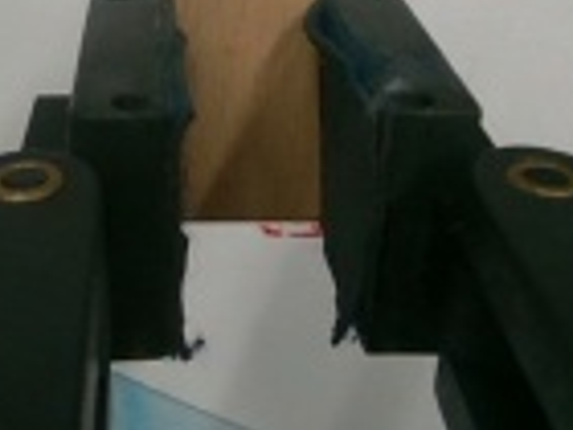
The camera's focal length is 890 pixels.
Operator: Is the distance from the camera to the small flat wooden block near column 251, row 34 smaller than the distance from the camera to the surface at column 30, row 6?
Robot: yes
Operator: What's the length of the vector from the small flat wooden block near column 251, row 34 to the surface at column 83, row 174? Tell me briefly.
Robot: Roughly 1.3 inches in a straight line.
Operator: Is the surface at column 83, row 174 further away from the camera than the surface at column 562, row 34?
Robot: no
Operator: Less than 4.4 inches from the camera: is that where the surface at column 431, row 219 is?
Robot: yes
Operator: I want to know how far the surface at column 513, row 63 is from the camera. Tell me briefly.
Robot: Somewhere near 6.5 inches.
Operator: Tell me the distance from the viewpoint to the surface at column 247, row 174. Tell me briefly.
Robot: About 4.1 inches.
